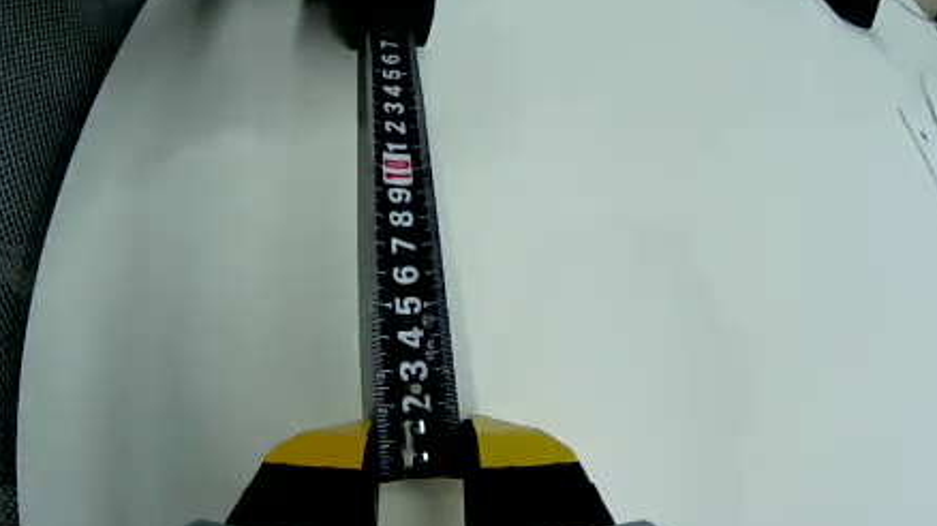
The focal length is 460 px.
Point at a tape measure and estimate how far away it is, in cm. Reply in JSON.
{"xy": [416, 409], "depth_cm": 11.5}
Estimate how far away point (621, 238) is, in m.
0.158
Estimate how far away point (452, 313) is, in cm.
14.5
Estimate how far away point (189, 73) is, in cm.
20.7
